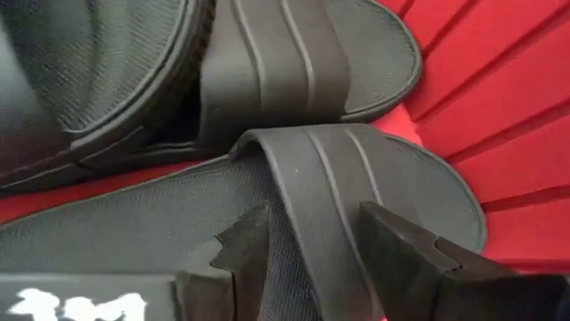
- If fog creeps into the image from the bottom edge, which of the black slide seen at (x=304, y=172) or the laid slide seen at (x=313, y=61) is swallowed first? Answer in JSON.
- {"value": "the black slide"}
- Calling sorted(objects, key=lambda o: o.y) on pixel coordinates with y pointing down, which is first, the laid slide seen at (x=313, y=61) or the black slide seen at (x=304, y=172)? Answer in JSON.
- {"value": "the laid slide"}
